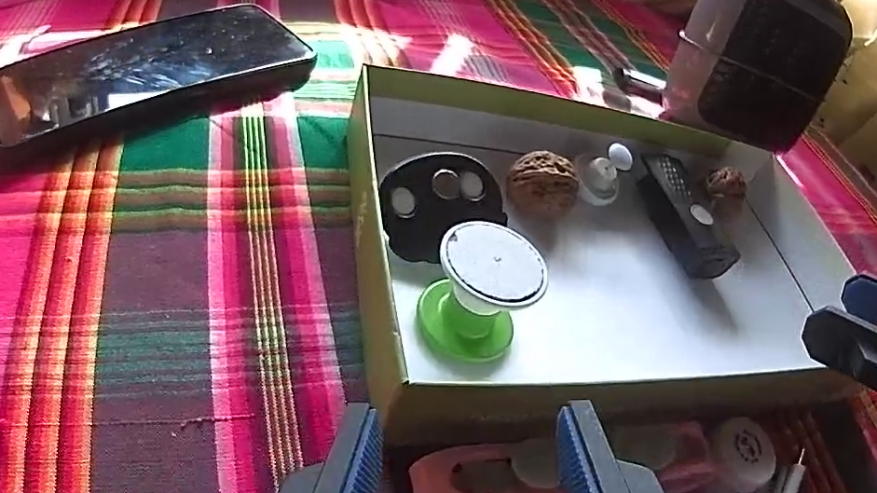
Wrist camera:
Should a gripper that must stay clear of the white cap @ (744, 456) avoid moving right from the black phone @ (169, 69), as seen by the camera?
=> yes
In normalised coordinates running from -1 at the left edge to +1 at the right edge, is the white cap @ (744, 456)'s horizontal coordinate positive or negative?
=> positive
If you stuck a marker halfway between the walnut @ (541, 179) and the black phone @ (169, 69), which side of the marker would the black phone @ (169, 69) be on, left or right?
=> left
